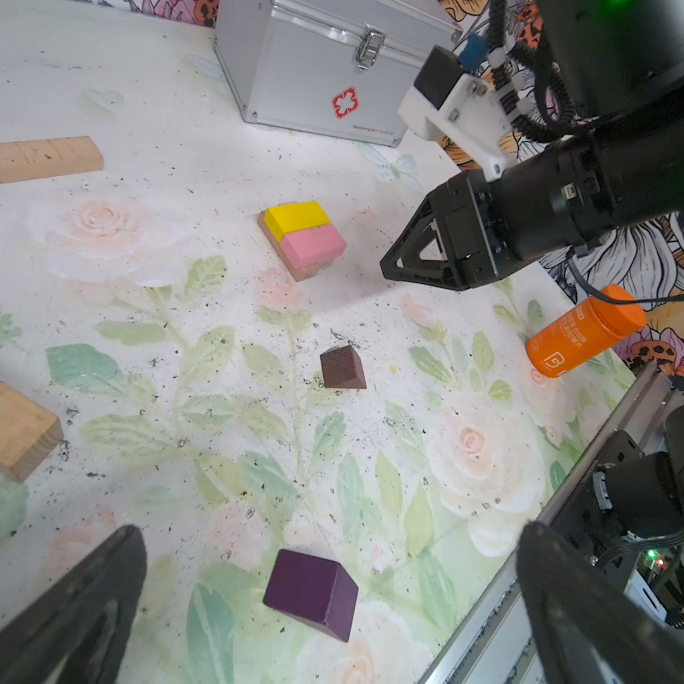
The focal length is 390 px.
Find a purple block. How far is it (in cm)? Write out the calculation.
Location: (311, 590)
Endpoints: (270, 578), (355, 606)
Size in the image = sqrt((355 - 270)^2 + (606 - 578)^2) = 89 px
Actual size ≈ 5.4 cm
Depth = focal length * actual size / size in the image = 390 * 5.4 / 89 = 23.7 cm
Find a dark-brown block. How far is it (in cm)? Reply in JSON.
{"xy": [342, 364], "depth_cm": 32.3}
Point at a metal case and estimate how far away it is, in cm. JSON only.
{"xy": [322, 62], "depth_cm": 44.4}
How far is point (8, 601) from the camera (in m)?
0.184
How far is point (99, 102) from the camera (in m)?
0.382
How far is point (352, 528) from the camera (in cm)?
27.0
